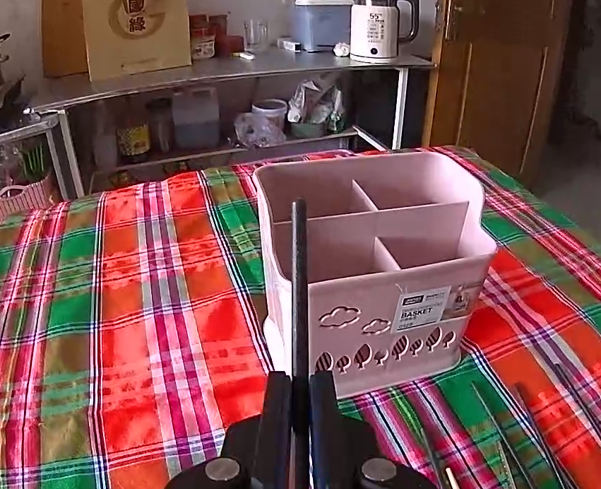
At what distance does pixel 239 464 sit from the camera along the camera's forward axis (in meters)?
0.078

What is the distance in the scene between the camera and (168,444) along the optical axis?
260 millimetres

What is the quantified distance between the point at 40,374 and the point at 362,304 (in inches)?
10.45

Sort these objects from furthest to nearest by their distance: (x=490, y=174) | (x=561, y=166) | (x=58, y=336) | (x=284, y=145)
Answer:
(x=561, y=166) > (x=284, y=145) > (x=490, y=174) > (x=58, y=336)

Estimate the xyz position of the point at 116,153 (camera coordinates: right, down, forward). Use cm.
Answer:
(-63.2, -31.8, 137.9)

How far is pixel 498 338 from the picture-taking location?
0.339 m

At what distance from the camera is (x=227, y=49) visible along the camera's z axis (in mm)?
1360

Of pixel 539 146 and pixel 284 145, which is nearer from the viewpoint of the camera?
pixel 284 145

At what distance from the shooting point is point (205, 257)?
1.427ft

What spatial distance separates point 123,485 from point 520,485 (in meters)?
0.264

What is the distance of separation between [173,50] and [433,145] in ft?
3.067

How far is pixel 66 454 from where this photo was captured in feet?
0.803

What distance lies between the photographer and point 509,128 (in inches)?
64.42

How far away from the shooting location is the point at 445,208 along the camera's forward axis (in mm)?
292

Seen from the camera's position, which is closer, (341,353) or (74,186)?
(341,353)

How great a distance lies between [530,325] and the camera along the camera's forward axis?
0.354m

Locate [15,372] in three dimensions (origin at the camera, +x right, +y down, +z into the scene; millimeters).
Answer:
(-242, 105, 299)

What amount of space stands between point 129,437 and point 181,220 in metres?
0.283

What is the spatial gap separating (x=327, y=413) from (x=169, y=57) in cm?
129.7

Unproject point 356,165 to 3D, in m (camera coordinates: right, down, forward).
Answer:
(0.040, -0.057, 0.311)

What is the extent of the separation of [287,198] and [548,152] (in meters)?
3.035

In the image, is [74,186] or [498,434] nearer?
[498,434]

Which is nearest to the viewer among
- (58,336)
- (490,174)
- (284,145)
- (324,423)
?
(324,423)
